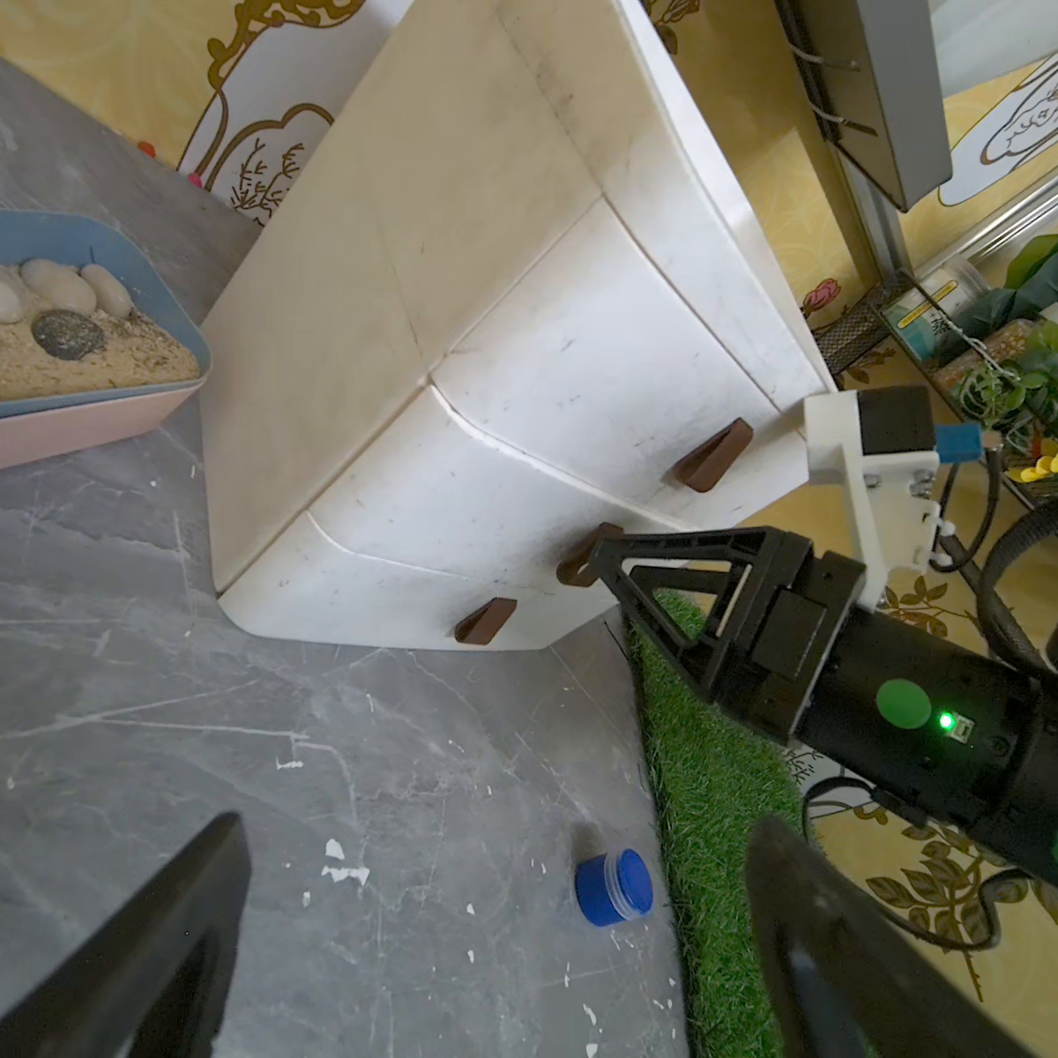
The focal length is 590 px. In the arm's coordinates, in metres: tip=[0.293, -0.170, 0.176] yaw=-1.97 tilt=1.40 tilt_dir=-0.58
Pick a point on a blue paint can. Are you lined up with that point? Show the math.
Blue paint can: at (616, 887)
Spot straight below the gripper: (71, 1025)
Offset right in the image: about 0.245 m
Offset up in the image: about 0.084 m
Image right, in the arm's axes = (cos(yaw), sin(yaw)) = (cos(-1.97), sin(-1.97)) = (-0.389, -0.921)
Image up, in the arm's axes = (-sin(yaw), cos(yaw)) = (0.921, -0.389)
Move = offset right * image right + offset up * image up = 0.245 * (-0.389, -0.921) + 0.084 * (0.921, -0.389) = (-0.018, -0.258) m
Target = tip + move = (0.293, -0.170) + (-0.018, -0.258) = (0.275, -0.428) m
Distance to move = sqrt((-0.018)^2 + (-0.258)^2) = 0.259 m
Lined up (within 0.02 m)? 0.259 >= 0.02, so no
